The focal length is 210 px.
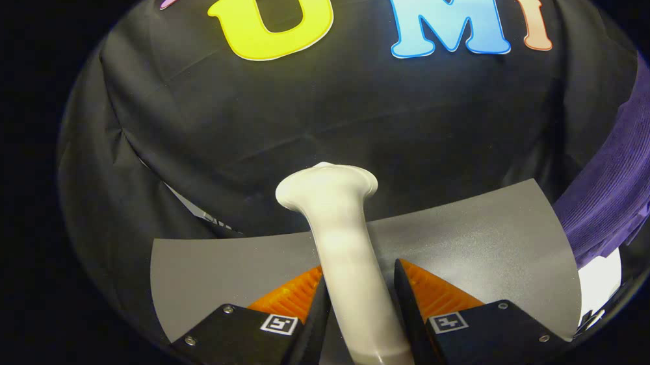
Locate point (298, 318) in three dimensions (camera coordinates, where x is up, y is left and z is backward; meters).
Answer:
(-0.069, 0.015, -0.076)

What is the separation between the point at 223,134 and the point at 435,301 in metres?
0.650

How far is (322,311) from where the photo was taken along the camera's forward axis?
0.327 ft

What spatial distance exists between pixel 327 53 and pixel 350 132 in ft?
0.910

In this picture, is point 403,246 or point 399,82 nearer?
point 403,246

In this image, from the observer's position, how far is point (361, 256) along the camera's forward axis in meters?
0.128

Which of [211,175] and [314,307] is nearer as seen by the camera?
[314,307]

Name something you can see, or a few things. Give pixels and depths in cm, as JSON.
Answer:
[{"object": "steamer", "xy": [348, 260], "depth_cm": 12.6}, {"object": "grey desk", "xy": [481, 241], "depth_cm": 13.7}]

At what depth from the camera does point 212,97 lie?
0.485 meters

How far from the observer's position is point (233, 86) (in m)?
0.480

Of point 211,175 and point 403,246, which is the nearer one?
point 403,246

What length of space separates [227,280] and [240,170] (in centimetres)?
54.7

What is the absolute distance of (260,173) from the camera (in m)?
0.705

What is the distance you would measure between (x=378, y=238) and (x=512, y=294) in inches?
5.34

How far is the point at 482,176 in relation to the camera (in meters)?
0.716

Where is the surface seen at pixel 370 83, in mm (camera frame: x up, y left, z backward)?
(307, -113, -506)

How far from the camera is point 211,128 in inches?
21.53

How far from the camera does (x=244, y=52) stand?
421 mm
